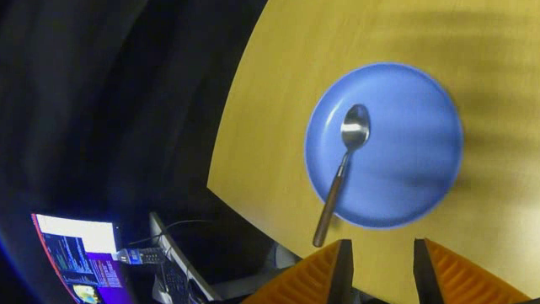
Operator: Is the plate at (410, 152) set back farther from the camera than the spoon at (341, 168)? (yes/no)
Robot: no
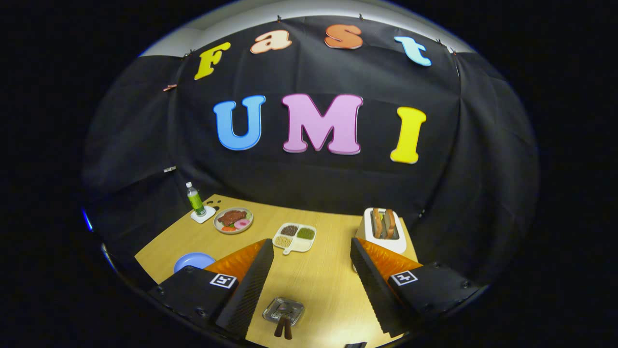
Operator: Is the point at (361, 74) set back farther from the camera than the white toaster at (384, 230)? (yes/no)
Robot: yes
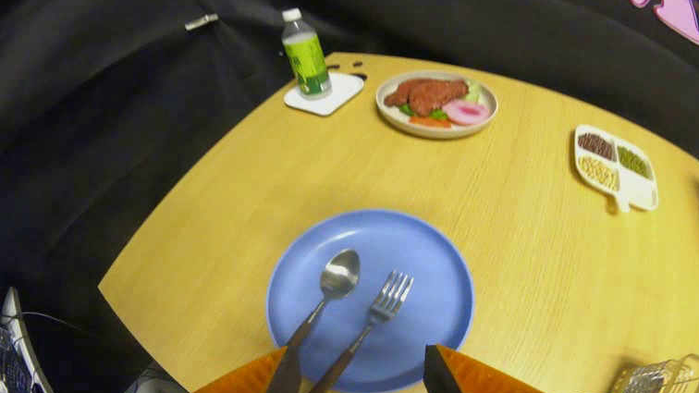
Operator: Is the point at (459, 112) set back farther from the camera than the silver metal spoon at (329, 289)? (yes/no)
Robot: yes
